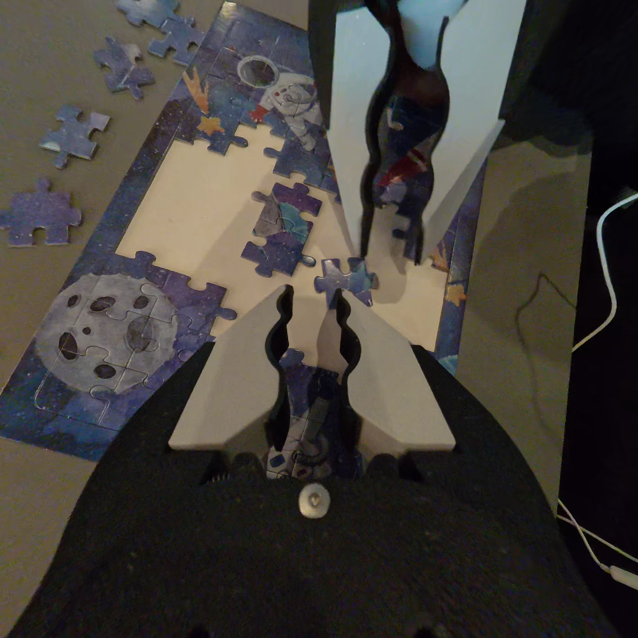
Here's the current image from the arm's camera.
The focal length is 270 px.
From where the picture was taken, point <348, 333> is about 10.5 centimeters away.
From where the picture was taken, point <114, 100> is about 16.5 centimeters away.
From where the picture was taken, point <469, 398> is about 7.6 centimeters away.
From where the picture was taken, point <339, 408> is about 14.3 centimeters away.
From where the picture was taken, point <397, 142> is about 18.8 centimeters away.
